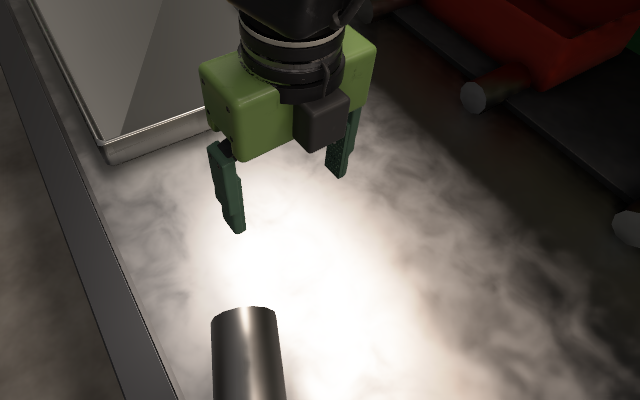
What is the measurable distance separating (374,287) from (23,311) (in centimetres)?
128.7

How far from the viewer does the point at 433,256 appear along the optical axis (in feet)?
1.87

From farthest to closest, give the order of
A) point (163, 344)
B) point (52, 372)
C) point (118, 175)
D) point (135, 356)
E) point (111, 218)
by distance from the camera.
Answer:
point (52, 372)
point (118, 175)
point (111, 218)
point (163, 344)
point (135, 356)

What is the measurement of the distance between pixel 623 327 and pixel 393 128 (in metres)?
0.41

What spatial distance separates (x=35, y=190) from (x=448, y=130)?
1.55 metres

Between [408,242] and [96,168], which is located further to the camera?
[96,168]

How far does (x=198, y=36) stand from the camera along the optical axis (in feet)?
2.57

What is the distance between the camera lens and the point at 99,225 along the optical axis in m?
0.49

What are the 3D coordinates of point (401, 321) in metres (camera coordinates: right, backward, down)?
(0.096, -0.514, 0.143)

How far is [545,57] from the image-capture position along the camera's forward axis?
70.2cm

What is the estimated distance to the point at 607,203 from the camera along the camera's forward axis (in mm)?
639

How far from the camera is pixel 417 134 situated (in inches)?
27.61

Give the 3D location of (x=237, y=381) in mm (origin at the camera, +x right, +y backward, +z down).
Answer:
(-76, -400, 167)

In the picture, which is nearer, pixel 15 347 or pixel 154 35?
pixel 154 35

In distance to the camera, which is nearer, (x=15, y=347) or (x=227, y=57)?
(x=227, y=57)

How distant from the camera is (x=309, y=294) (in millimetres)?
528

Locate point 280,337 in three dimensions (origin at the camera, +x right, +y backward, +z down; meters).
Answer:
(-0.045, -0.495, 0.156)

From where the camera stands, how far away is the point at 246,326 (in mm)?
430

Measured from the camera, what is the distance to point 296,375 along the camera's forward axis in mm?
471

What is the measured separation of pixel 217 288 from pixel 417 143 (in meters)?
0.38

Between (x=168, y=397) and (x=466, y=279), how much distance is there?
368mm

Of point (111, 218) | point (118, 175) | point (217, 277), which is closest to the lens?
point (217, 277)

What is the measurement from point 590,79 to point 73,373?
145.6 centimetres
